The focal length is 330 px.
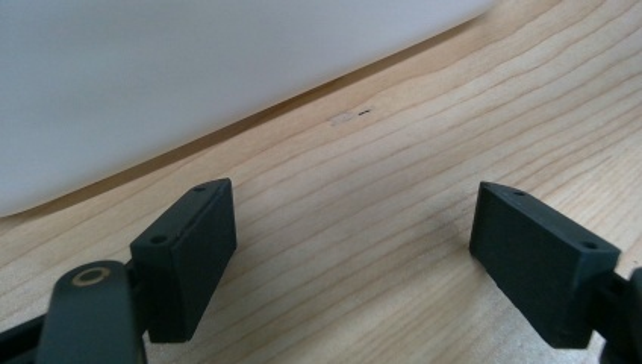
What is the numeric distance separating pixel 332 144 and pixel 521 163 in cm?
7.0

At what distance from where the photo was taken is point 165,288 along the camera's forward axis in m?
0.063

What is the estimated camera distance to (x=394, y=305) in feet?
0.318

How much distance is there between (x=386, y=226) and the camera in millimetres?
108

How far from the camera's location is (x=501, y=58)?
0.479 ft

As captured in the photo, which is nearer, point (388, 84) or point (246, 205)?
point (246, 205)

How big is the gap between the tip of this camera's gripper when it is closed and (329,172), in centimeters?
1.4

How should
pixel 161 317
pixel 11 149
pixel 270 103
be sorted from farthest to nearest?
pixel 270 103, pixel 11 149, pixel 161 317

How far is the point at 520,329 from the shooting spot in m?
0.094

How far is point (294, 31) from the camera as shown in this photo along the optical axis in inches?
4.09

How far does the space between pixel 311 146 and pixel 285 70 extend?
28 millimetres

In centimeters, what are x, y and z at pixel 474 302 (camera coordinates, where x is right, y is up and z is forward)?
(4.6, -3.6, 9.7)

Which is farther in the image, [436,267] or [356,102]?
[356,102]

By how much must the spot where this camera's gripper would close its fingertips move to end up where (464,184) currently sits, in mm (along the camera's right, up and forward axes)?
(41, 7, 2)

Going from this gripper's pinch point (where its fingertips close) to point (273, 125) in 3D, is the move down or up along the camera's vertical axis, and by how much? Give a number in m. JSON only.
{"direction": "up", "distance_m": 0.030}

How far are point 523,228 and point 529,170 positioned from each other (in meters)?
0.060

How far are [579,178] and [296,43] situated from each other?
11.0 centimetres

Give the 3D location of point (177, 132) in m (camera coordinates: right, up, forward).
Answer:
(-0.048, 0.017, 0.110)

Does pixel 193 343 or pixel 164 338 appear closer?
pixel 164 338

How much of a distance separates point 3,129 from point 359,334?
0.108 metres

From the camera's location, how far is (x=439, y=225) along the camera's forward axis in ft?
0.356

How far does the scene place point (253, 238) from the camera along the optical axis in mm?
106

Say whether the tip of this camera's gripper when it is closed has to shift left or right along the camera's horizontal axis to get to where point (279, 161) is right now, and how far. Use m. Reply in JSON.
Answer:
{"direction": "left", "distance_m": 0.025}

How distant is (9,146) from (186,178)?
0.153 feet

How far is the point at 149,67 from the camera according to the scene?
0.090 metres

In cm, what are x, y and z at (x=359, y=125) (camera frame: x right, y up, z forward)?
(1.5, 2.2, 12.8)

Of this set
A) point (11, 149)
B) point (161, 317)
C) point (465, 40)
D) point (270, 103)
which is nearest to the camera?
point (161, 317)
